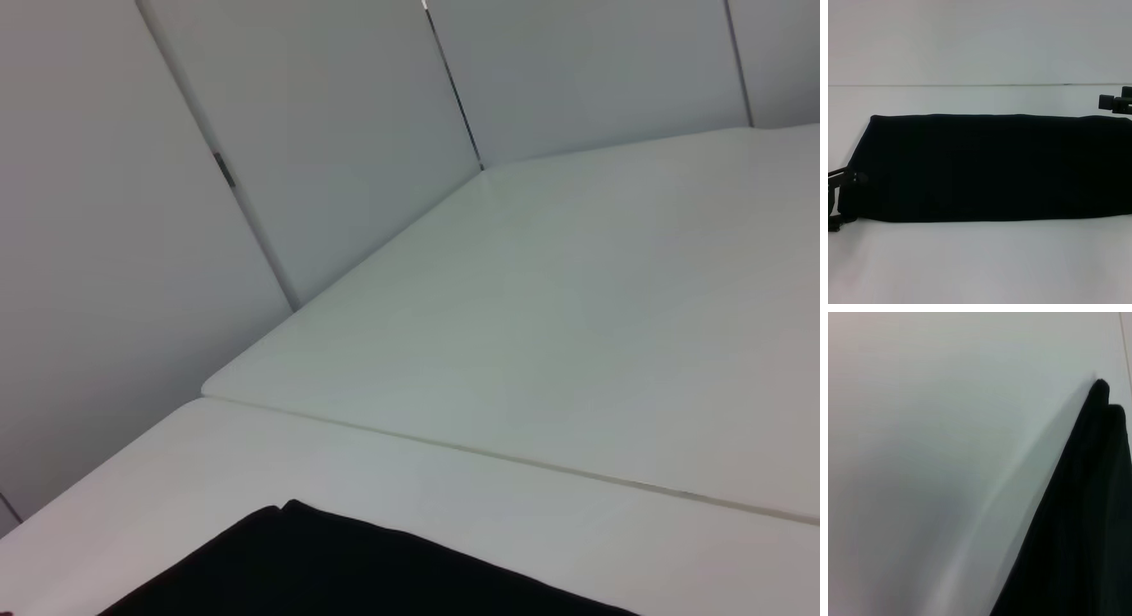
Question: Distance to pixel x=232, y=350 exceeds distance to the shirt at pixel x=347, y=570 by how much? No need to be exact.
Answer: 46 centimeters.

Question: Distance to pixel x=622, y=168 exceeds distance to pixel x=712, y=378 by how much? No need to be exact.
Answer: 44 centimeters.

Question: Tell me the distance between the camera and pixel x=676, y=132. No need to be exact.
Answer: 98 centimeters.

Question: Depth to pixel x=425, y=222, please. No need to be exact.
Answer: 109 centimeters.

Question: How far does pixel x=340, y=222 lie from the point of view of this shot? No need to be exact.
Answer: 102 centimeters.

Question: depth of pixel x=503, y=122
No need to be exact.
Answer: 112 centimeters.

Question: what is distance between pixel x=425, y=222 and the shirt at pixel x=347, y=570
No need to be exact.
Answer: 66 centimeters.

